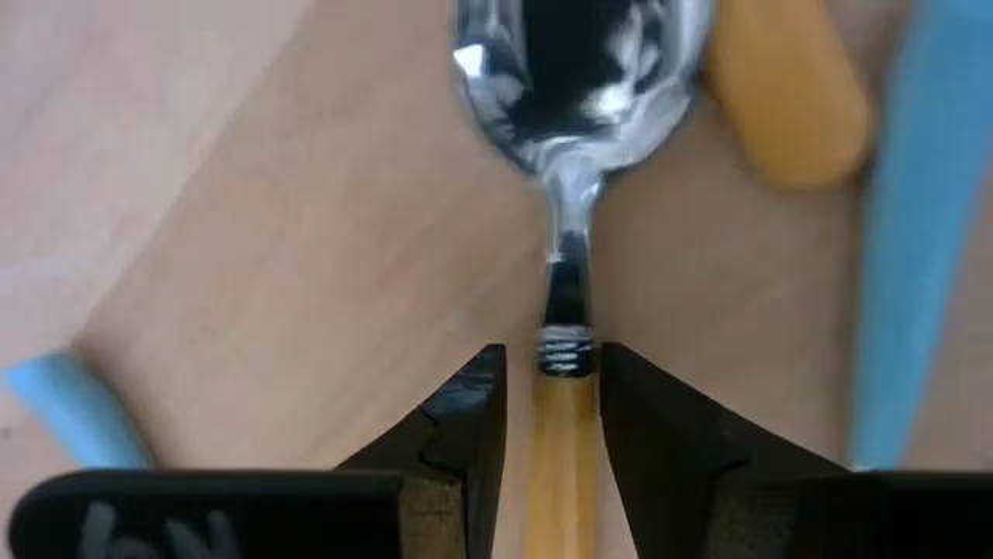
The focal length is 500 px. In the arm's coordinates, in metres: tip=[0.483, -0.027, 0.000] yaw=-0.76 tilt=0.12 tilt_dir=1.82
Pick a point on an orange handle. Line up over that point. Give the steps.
Orange handle: at (562, 465)
Spot straight below the gripper: (547, 371)
Gap right in the picture ≈ 0.004 m
Gap up in the picture ≈ -0.014 m
Picture right, in the arm's axes = (cos(yaw), sin(yaw)) = (cos(-0.76), sin(-0.76)) = (0.725, -0.689)
Picture up, in the arm's axes = (-sin(yaw), cos(yaw)) = (0.689, 0.725)
Move = gap right * picture right + gap up * picture up = 0.004 * (0.725, -0.689) + (-0.014) * (0.689, 0.725) = (-0.007, -0.013) m
Goal = tip + move = (0.483, -0.027) + (-0.007, -0.013) = (0.476, -0.040) m
Length of the move = sqrt((-0.007)^2 + (-0.013)^2) = 0.015 m
Lined up already (within 0.02 m)? 0.015 < 0.02, so yes
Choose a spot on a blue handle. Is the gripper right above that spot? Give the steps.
Blue handle: at (931, 233)
Spot straight below the gripper: (547, 371)
Gap right in the picture ≈ 0.065 m
Gap up in the picture ≈ 0.033 m
Picture right, in the arm's axes = (cos(yaw), sin(yaw)) = (cos(-0.76), sin(-0.76)) = (0.725, -0.689)
Picture up, in the arm's axes = (-sin(yaw), cos(yaw)) = (0.689, 0.725)
Move = gap right * picture right + gap up * picture up = 0.065 * (0.725, -0.689) + 0.033 * (0.689, 0.725) = (0.070, -0.021) m
Goal = tip + move = (0.483, -0.027) + (0.070, -0.021) = (0.553, -0.048) m
Length of the move = sqrt(0.070^2 + (-0.021)^2) = 0.073 m
Lined up (within 0.02 m)? 0.073 >= 0.02, so no
